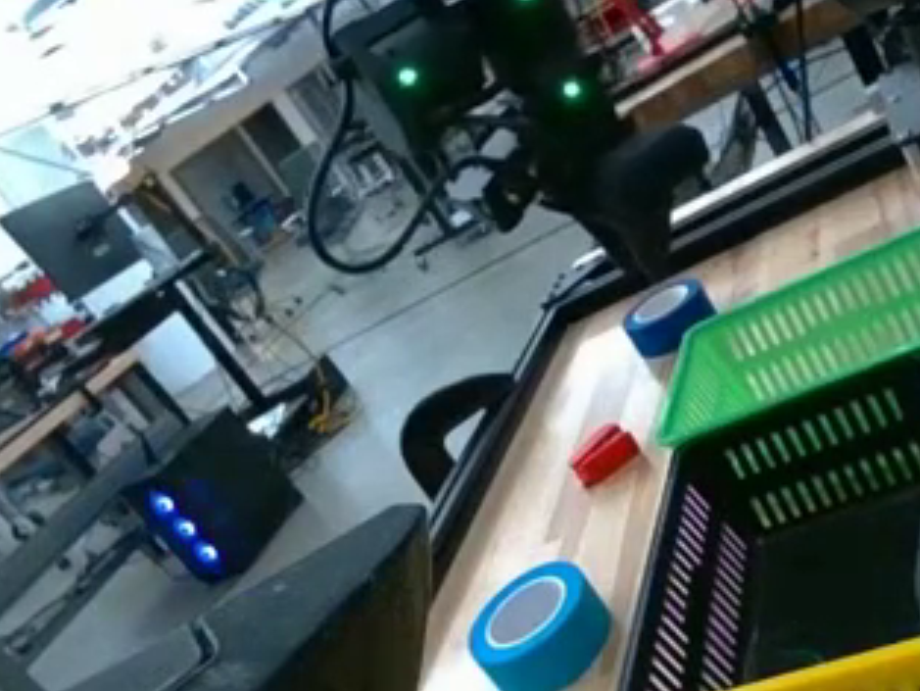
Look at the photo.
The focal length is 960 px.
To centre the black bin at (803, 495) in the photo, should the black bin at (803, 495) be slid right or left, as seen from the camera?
left
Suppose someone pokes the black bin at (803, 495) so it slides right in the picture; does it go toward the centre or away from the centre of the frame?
away from the centre
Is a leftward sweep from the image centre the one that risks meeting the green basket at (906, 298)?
no
